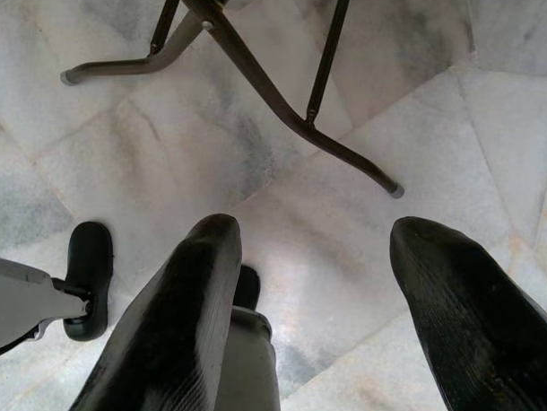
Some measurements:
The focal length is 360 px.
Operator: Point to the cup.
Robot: Not in view.
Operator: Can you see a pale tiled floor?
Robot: Yes.
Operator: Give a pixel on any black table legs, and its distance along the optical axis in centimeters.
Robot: (261, 76), 39.8 cm
